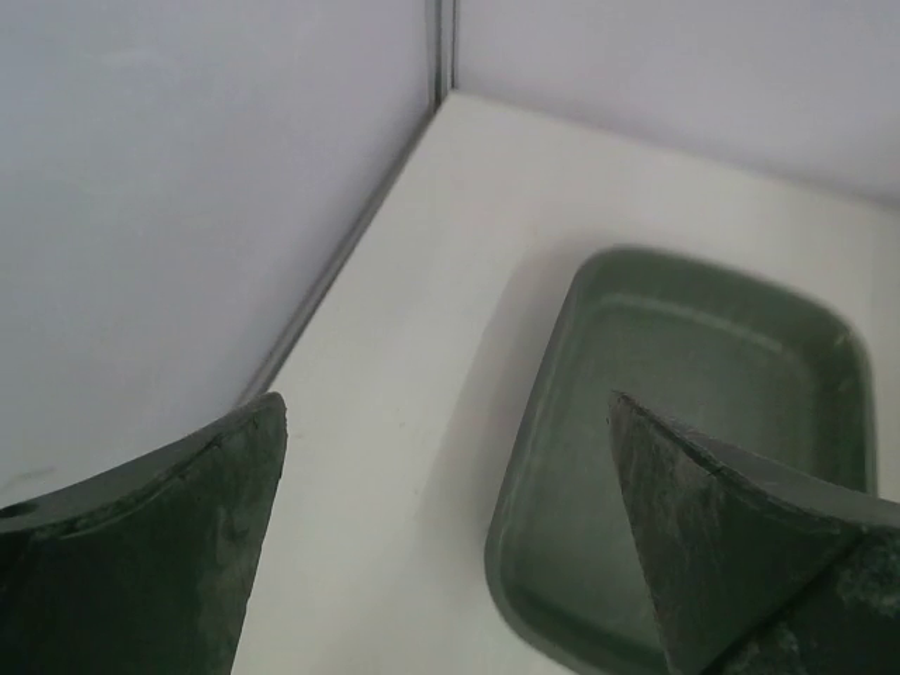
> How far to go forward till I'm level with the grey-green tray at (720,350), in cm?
About 24.0 centimeters
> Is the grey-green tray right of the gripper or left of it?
Right
